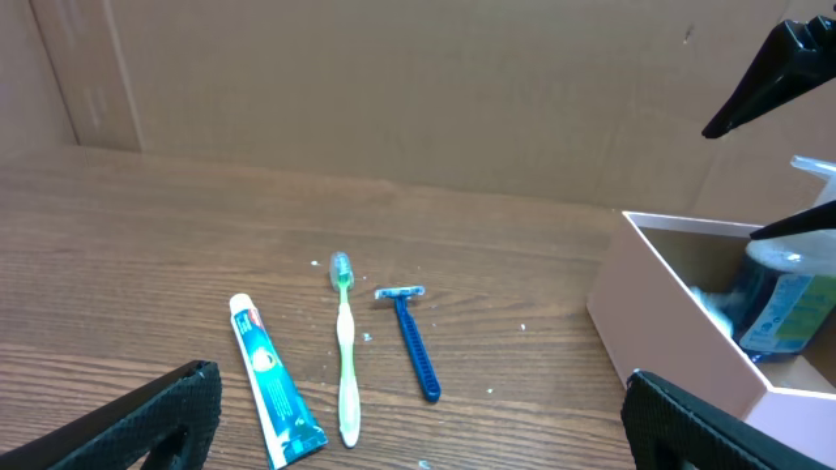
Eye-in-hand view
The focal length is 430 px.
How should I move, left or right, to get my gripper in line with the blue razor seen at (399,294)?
Left

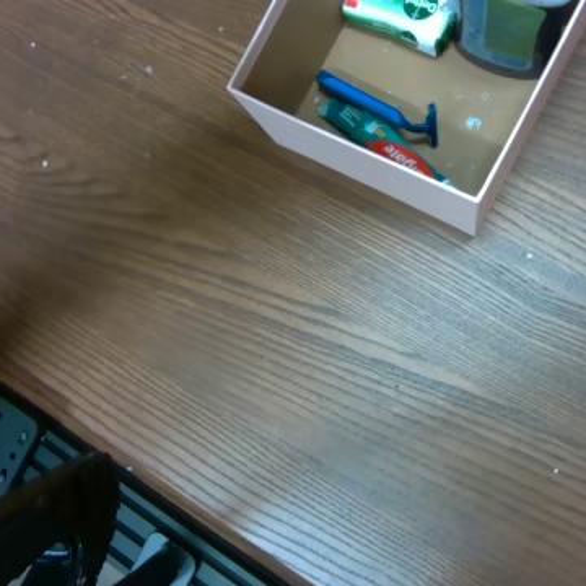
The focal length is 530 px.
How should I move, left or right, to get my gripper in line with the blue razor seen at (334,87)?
Left

